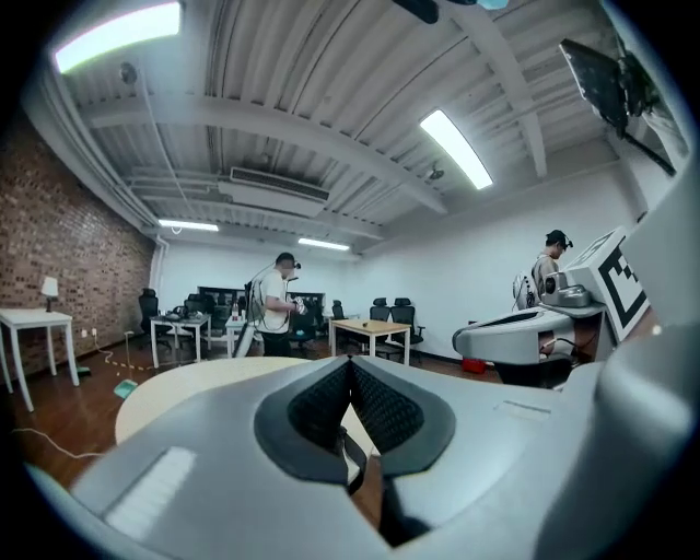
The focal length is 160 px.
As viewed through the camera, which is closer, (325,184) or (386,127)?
(386,127)

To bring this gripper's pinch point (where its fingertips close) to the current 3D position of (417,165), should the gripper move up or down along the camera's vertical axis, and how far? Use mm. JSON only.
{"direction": "up", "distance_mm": 1610}

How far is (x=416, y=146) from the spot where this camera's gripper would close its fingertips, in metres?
2.40

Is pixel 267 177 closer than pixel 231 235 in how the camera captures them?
Yes

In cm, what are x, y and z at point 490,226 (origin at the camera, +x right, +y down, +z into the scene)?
(221.6, -78.0, 207.2)

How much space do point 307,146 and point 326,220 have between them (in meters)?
1.90

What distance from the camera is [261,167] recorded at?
6.441 ft

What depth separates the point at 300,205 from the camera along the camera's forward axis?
2.47m

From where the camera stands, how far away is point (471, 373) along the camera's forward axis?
1915 millimetres

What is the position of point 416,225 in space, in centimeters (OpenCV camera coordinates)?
(138.7, -105.5, 321.6)

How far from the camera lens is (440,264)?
9.301 ft

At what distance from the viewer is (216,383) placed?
53.8 centimetres

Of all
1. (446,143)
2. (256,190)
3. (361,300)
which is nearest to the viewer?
(446,143)

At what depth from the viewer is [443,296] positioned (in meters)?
2.75

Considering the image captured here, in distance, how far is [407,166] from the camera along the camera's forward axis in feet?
6.60

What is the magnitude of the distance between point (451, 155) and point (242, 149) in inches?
93.11

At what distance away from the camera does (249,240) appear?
357.8 cm

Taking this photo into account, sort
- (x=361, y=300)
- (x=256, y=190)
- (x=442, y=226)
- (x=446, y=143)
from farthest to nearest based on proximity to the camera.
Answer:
1. (x=361, y=300)
2. (x=442, y=226)
3. (x=256, y=190)
4. (x=446, y=143)

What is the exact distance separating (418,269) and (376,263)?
1299mm

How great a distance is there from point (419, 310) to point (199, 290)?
5156 mm

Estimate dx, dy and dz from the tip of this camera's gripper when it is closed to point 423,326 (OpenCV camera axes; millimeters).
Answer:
(1453, 931, 2899)

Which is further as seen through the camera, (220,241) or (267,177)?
(220,241)

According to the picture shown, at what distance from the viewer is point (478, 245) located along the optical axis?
2.25 meters

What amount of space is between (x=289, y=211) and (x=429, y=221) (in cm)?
262.8

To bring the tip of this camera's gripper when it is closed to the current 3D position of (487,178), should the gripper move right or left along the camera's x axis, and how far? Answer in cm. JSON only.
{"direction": "right", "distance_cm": 143.7}

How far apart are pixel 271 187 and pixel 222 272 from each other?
2.92 m

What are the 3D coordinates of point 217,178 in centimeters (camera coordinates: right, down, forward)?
(-191.0, -141.4, 179.5)
